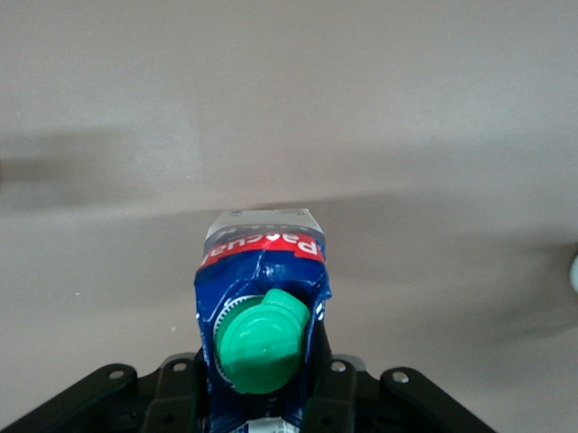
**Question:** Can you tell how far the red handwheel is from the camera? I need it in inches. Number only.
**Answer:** Not in the image.

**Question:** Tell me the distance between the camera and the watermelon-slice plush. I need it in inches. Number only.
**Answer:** Not in frame.

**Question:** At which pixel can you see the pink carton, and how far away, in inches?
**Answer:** Not in view.

